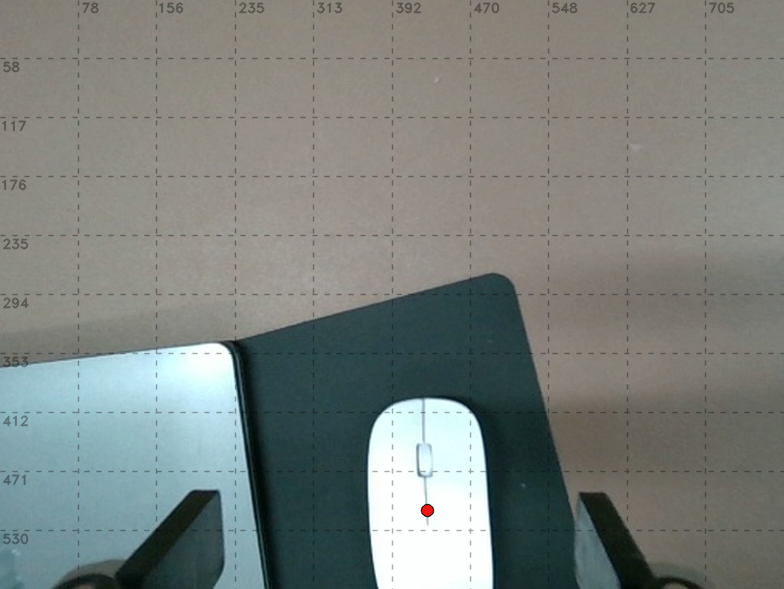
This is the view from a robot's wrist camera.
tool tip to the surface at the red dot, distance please 12.7 centimeters.
